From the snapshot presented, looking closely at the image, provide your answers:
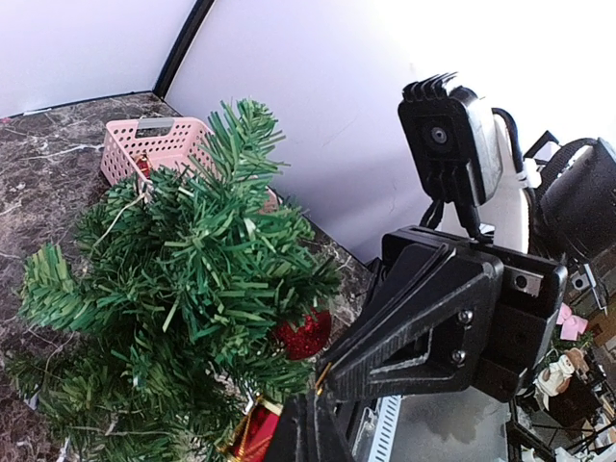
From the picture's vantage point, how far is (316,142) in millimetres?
727

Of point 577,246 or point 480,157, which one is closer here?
point 480,157

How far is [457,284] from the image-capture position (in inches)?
4.80

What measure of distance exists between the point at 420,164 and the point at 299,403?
110mm

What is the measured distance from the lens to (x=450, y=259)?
13.5 centimetres

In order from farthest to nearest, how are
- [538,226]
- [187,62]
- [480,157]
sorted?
[187,62] → [538,226] → [480,157]

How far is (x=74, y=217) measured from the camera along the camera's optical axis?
38.1cm

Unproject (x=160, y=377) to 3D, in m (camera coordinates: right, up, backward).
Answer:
(-0.064, -0.067, -0.132)

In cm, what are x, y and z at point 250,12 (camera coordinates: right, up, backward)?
(-11.4, 51.2, -64.9)

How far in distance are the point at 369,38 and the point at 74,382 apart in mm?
714

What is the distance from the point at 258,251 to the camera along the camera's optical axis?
15.8cm

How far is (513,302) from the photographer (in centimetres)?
12.9

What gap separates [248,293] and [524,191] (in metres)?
0.14

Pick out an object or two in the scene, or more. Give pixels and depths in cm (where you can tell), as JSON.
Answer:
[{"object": "pink basket", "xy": [154, 144], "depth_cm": 53.4}, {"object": "red glitter ball", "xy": [303, 335]}]

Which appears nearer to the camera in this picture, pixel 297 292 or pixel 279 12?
pixel 297 292

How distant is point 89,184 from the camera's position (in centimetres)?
43.2

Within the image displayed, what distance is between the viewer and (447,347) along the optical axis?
134mm

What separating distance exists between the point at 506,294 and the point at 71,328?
0.22 metres
